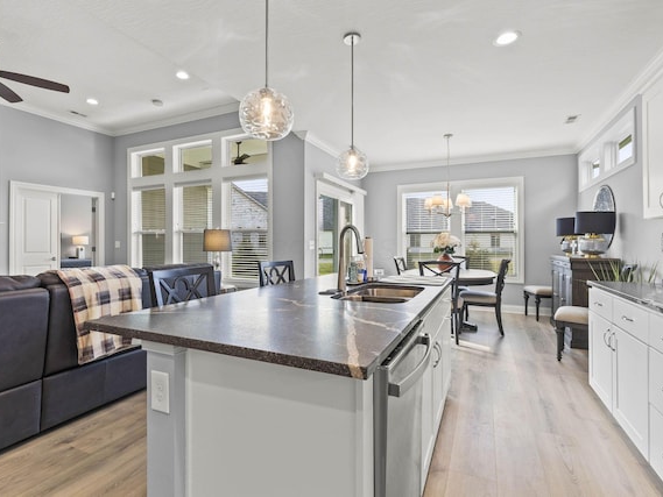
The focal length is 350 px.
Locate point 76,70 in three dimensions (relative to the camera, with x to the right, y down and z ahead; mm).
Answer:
(-2944, -2054, 3968)

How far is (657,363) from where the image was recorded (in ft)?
5.82

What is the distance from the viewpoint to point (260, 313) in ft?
4.76

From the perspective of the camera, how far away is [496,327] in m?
4.97

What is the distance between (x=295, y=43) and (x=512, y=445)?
314 centimetres

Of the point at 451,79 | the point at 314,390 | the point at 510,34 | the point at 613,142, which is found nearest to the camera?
the point at 314,390

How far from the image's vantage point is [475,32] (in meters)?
2.63

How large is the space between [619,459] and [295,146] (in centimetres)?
440

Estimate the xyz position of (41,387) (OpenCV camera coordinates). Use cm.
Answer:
(-172, 82, 203)

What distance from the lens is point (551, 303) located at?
17.7ft

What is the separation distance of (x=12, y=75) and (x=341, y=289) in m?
3.49

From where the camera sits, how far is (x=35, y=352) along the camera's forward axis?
199 centimetres

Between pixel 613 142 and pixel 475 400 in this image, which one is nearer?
pixel 475 400

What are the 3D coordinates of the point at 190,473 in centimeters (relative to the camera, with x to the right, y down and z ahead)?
(-48, 76, 117)

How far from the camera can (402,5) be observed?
91.2 inches

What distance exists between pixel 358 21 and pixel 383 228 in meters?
4.96

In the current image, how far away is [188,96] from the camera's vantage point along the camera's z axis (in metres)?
4.80

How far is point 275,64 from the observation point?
120 inches

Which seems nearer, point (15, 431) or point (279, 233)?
point (15, 431)

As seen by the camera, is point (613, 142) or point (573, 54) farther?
point (613, 142)

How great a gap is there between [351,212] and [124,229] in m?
4.12

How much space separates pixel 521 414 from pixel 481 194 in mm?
4721

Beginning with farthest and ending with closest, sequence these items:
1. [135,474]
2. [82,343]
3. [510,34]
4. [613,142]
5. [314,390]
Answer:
[613,142] → [510,34] → [82,343] → [135,474] → [314,390]
